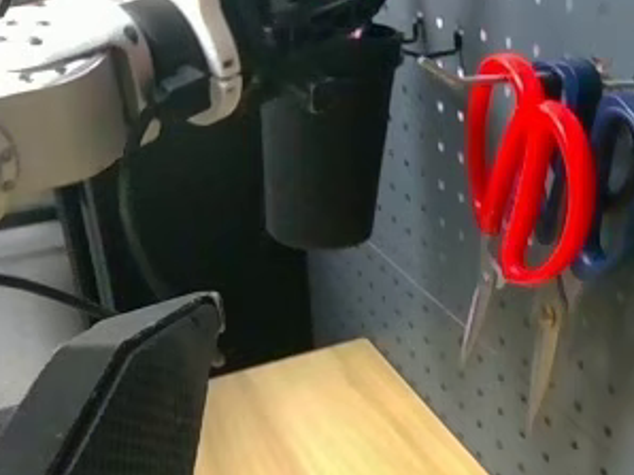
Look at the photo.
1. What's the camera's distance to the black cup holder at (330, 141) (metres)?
0.412
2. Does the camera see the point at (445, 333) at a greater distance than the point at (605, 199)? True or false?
True.
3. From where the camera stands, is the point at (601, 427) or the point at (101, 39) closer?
point at (101, 39)
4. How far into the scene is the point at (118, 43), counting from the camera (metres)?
0.325
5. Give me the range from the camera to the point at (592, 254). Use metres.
0.328
